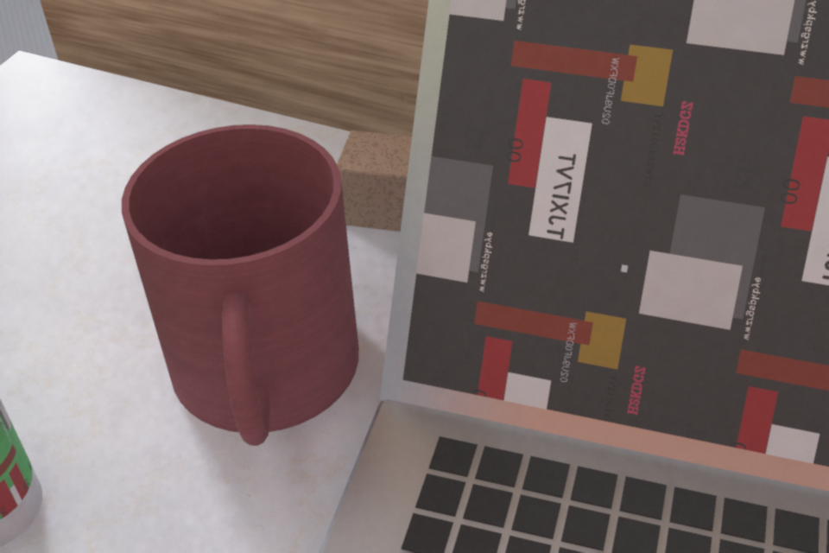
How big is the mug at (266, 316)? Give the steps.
True size ≈ 13.0 cm
Opposite edges: (211, 128), (298, 423)
Apparent size = √((298 − 211)² + (423 − 128)²) = 308 px
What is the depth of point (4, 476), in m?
0.407
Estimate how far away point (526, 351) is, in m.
0.435
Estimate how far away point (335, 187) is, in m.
0.420
